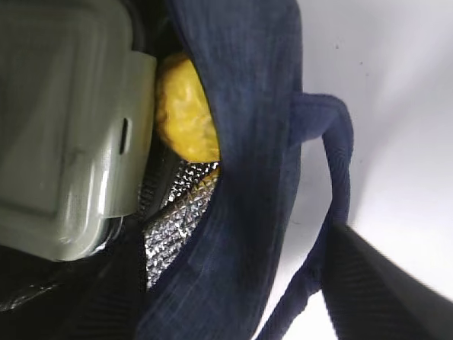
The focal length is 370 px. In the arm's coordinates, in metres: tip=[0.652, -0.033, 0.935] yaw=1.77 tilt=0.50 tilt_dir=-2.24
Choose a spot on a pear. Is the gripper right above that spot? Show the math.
Pear: at (186, 107)
Spot straight below the gripper: (297, 197)
Gap right in the image ≈ -0.053 m
Gap up in the image ≈ 0.056 m
Image right, in the arm's axes = (cos(yaw), sin(yaw)) = (cos(1.77), sin(1.77)) = (-0.198, 0.980)
Image up, in the arm's axes = (-sin(yaw), cos(yaw)) = (-0.980, -0.198)
Move = gap right · image right + gap up · image up = -0.053 · (-0.198, 0.980) + 0.056 · (-0.980, -0.198) = (-0.044, -0.063) m
Target = tip + move = (0.652, -0.033) + (-0.044, -0.063) = (0.608, -0.096) m
Length of the move = √((-0.044)² + (-0.063)²) = 0.077 m
Lined up (within 0.02 m)? 0.077 ≥ 0.02, so no
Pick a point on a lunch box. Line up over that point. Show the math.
Lunch box: at (61, 129)
Spot straight below the gripper: (297, 197)
Gap right in the image ≈ -0.104 m
Gap up in the image ≈ 0.041 m
Image right, in the arm's axes = (cos(yaw), sin(yaw)) = (cos(1.77), sin(1.77)) = (-0.198, 0.980)
Image up, in the arm's axes = (-sin(yaw), cos(yaw)) = (-0.980, -0.198)
Move = gap right · image right + gap up · image up = -0.104 · (-0.198, 0.980) + 0.041 · (-0.980, -0.198) = (-0.020, -0.110) m
Target = tip + move = (0.652, -0.033) + (-0.020, -0.110) = (0.632, -0.143) m
Length of the move = √((-0.020)² + (-0.110)²) = 0.112 m
Already lined up (within 0.02 m)? 0.112 ≥ 0.02, so no
